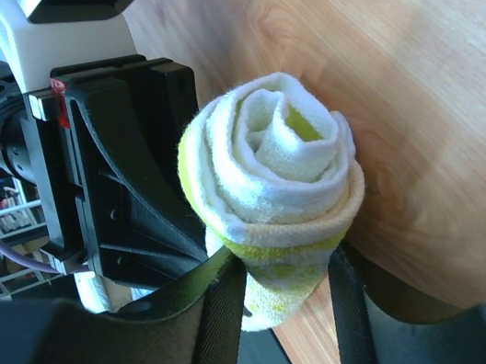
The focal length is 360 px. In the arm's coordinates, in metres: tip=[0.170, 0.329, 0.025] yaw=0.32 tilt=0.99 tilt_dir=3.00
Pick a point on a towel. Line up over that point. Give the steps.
Towel: pixel (271, 174)
Going straight down, the gripper lands at: (318, 231)
Gap right in the picture ≈ 0.024 m (measured parallel to the ground, though from here the point appears left of the landing spot)
Gap up in the picture ≈ 0.046 m
Picture right, in the arm's axes = (cos(yaw), sin(yaw)) = (cos(0.32), sin(0.32)) = (0.949, 0.315)
Picture up, in the arm's axes = (-sin(yaw), cos(yaw)) = (-0.315, 0.949)
Move = gap right × picture right + gap up × picture up = 0.024 × (0.949, 0.315) + 0.046 × (-0.315, 0.949) = (0.008, 0.051) m
Target = tip + move = (0.170, 0.329) + (0.008, 0.051) = (0.178, 0.380) m
Length of the move = √(0.008² + 0.051²) = 0.052 m
Lined up before moving (within 0.02 m)? 0.052 ≥ 0.02, so no
